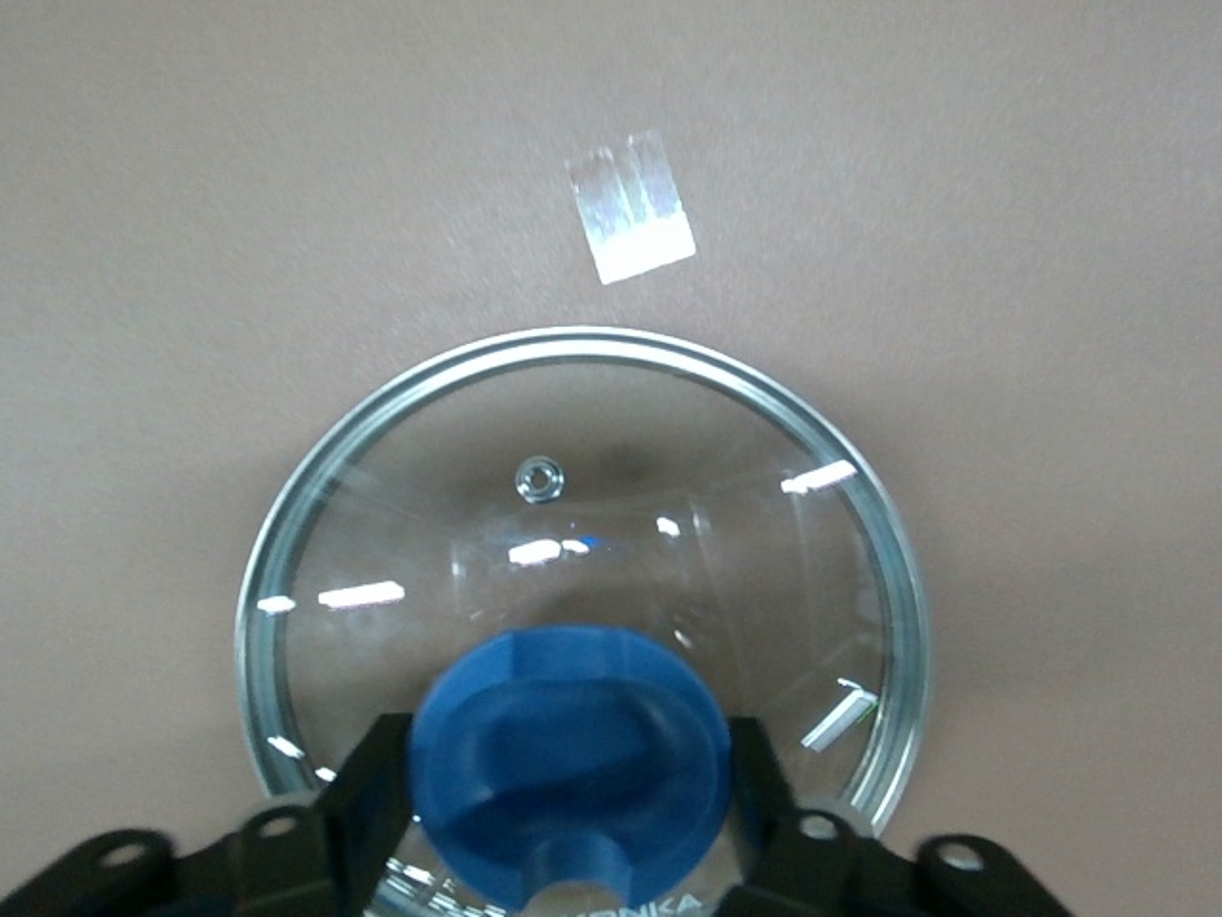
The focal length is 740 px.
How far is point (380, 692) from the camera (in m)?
0.19
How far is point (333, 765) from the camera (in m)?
0.19
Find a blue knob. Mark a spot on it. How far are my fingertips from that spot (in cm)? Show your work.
Where the fingertips would meet: pixel (570, 746), depth ≈ 16.4 cm
Blue knob: pixel (573, 767), depth ≈ 13.7 cm
Forward = object depth - fingertip depth = 13.7 - 16.4 = -2.7 cm
Right of the fingertips ≈ 0.2 cm
Down from the fingertips ≈ -0.6 cm
Distance = sqrt(forward^2 + right^2 + down^2) = sqrt((-2.7)^2 + 0.2^2 + (-0.6)^2) = 2.8 cm
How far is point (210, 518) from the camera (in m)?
0.18
